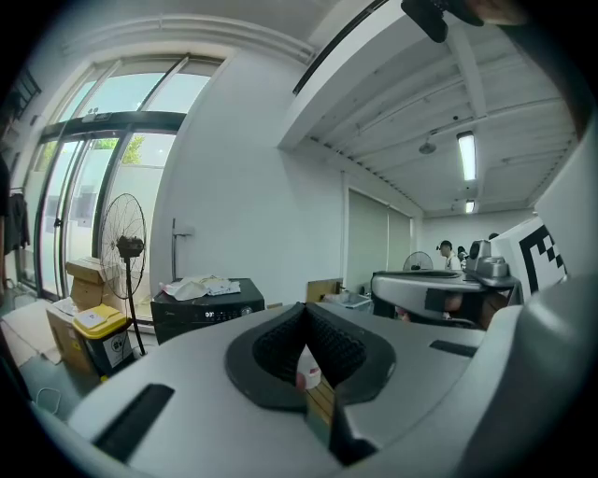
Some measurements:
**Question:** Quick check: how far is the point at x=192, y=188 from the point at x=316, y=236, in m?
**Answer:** 1.5 metres.

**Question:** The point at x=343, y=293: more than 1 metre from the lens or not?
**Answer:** Yes.

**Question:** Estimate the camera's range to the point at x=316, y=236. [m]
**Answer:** 1.8 metres.

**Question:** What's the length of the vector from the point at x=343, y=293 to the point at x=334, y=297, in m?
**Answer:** 0.2 metres.

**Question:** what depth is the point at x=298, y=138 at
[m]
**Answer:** 1.4 metres.

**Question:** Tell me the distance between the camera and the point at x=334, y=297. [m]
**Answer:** 1.8 metres.

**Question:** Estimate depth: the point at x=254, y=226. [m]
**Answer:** 1.4 metres.

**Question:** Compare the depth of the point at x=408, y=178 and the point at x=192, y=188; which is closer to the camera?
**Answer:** The point at x=192, y=188.

